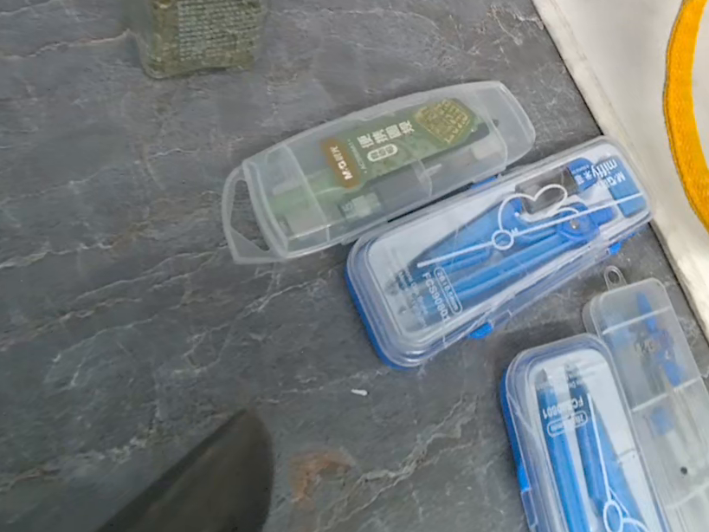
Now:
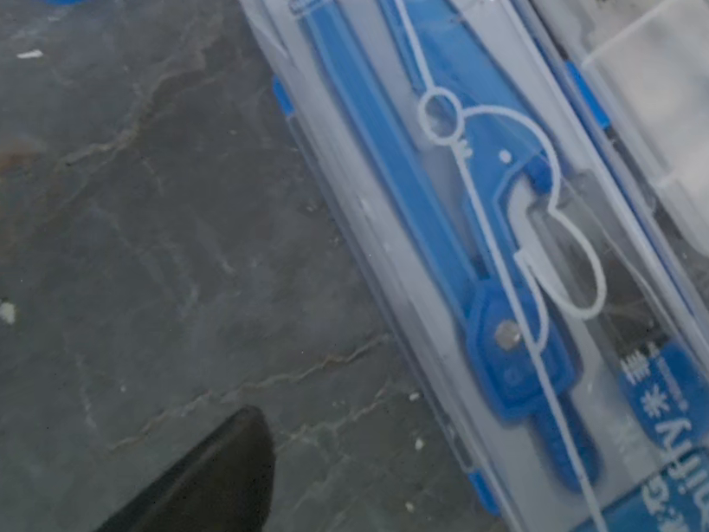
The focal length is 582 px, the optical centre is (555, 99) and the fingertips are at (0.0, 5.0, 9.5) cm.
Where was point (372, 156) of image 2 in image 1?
out of view
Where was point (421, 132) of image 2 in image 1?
[603, 525]
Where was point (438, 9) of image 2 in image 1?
[611, 453]
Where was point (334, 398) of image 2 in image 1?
out of view
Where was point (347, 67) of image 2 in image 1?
[570, 473]
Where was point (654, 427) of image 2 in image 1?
out of view
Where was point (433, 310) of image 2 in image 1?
out of view
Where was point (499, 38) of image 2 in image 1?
[633, 479]
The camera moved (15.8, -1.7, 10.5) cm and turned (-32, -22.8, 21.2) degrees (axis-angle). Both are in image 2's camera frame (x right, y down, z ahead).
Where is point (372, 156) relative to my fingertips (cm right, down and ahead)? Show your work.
Match in image 1: out of view, so can't triangulate
Estimated depth ≈ 11.4 cm
Right of the camera = (x - centre x) × depth / focal length = (372 - 555) × 11.4 / 582 = -3.6 cm
Down from the camera = (y - centre y) × depth / focal length = (156 - 99) × 11.4 / 582 = 1.1 cm
Offset = (right, down, depth) - fingertips = (-3.6, 1.1, 11.4) - (0.0, 5.0, 9.5) = (-3.6, -3.9, 1.9) cm
If I closed now, would that point be between the fingertips? no
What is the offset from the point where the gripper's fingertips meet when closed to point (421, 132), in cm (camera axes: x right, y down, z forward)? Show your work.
Match in image 1: (603, 525)
Lens distortion: small
Corrected for the turn = (603, 525) rotated by (32, 22.8, -21.2) degrees = (915, 90)
Disparity in x = 915 - 421 = 494 px
Pixels from centre = 915 - 555 = 360 px
Depth = (focal length × move right - pixels from centre × move ahead) / disparity = (582 × 15.8 - 360 × 10.5) / 494 = (9195.6 - 3780) / 494 = 5415.6 / 494 = 11.0 cm
Right of the camera = (x - centre x) × depth / focal length = (421 - 555) × 11.0 / 582 = -2.5 cm
Down from the camera = (y - centre y) × depth / focal length = (132 - 99) × 11.0 / 582 = 0.6 cm
Offset = (right, down, depth) - fingertips = (-2.5, 0.6, 11.0) - (0.0, 5.0, 9.5) = (-2.5, -4.4, 1.5) cm
If I closed now, would that point be between the fingertips? no
